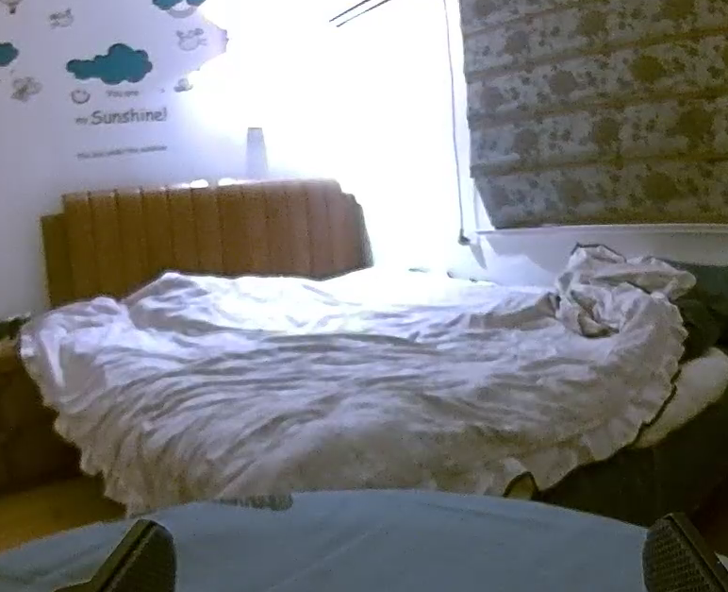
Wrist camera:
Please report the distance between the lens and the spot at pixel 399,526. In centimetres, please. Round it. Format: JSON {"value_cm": 37}
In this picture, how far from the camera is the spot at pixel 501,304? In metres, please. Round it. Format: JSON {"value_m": 1.87}
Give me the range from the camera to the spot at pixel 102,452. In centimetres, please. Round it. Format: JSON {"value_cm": 129}
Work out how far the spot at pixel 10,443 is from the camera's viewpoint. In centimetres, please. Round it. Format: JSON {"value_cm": 175}
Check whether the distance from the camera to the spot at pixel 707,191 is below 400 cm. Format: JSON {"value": true}
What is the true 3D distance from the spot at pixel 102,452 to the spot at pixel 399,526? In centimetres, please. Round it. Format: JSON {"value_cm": 115}
